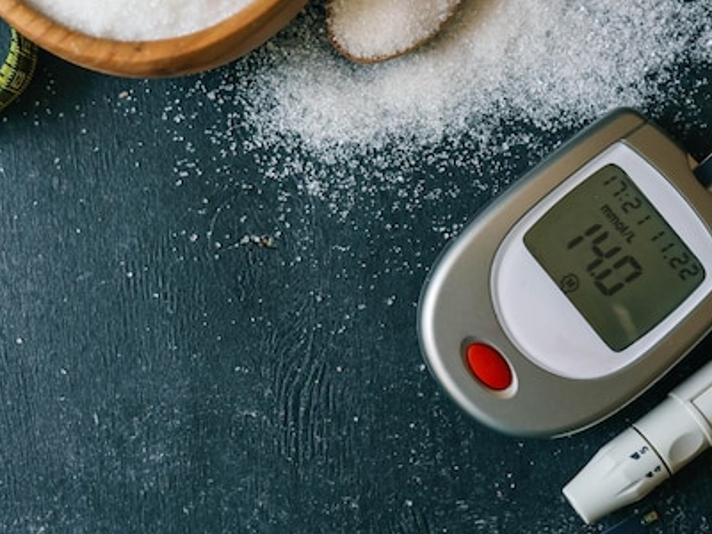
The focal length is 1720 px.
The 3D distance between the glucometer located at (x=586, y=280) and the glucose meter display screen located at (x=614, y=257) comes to 1 centimetre.
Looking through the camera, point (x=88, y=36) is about 44 centimetres away.
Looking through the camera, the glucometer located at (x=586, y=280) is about 47 centimetres away.
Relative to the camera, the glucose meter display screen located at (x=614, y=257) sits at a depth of 47 centimetres.
